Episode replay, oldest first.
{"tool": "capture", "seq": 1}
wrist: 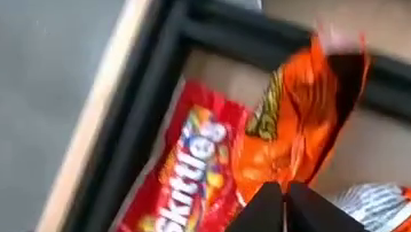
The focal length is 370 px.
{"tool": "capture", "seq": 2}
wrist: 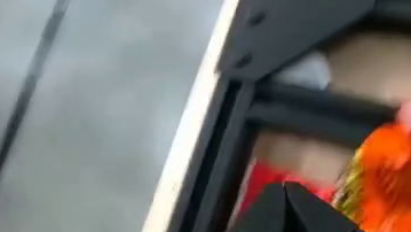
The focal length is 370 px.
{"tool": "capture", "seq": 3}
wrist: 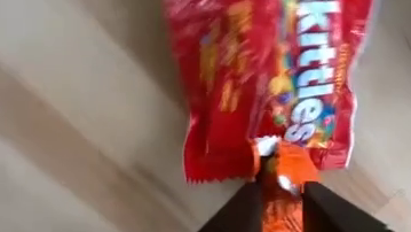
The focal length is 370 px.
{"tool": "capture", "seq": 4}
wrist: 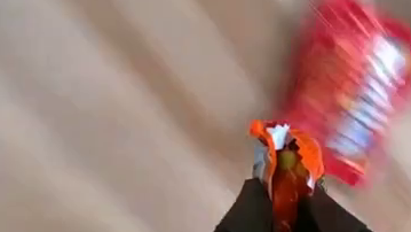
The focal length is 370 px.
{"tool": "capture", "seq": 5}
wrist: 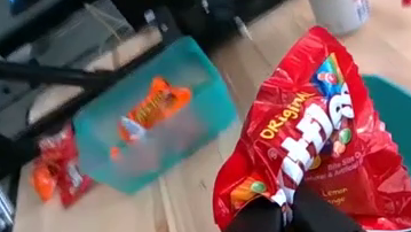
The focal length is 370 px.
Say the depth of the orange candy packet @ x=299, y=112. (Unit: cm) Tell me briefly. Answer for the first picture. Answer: The orange candy packet @ x=299, y=112 sits 13.0 centimetres from the camera.
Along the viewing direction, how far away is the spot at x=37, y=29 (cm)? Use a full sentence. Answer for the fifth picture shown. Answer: From the look of it, the spot at x=37, y=29 is 95.1 centimetres from the camera.
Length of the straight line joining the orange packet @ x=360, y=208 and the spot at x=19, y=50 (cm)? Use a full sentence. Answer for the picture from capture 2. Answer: distance from the orange packet @ x=360, y=208 to the spot at x=19, y=50 is roughly 181.7 centimetres
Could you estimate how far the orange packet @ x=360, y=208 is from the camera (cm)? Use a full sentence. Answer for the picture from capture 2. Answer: The distance between the lens and the orange packet @ x=360, y=208 is 11.7 centimetres.
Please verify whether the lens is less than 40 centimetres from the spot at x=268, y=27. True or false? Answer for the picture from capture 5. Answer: False.
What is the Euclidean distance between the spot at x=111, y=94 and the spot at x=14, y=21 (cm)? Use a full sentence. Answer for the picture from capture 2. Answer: The segment joining the spot at x=111, y=94 and the spot at x=14, y=21 has a length of 70.3 centimetres.
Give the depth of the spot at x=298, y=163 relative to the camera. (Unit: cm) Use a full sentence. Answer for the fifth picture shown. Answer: The range from the camera to the spot at x=298, y=163 is 9.4 centimetres.
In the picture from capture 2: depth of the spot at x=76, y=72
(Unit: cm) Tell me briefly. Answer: The depth of the spot at x=76, y=72 is 151.4 centimetres.
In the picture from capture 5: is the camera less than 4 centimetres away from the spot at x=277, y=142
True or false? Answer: False.
